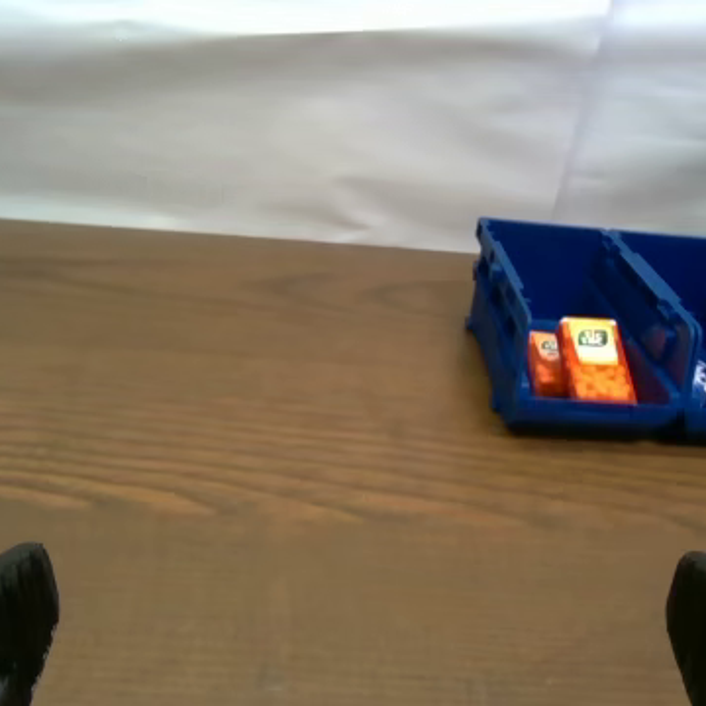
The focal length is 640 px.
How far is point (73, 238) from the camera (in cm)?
56.5
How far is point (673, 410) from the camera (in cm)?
36.3
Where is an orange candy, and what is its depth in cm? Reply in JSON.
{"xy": [595, 363], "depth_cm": 38.6}
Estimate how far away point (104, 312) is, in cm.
46.6
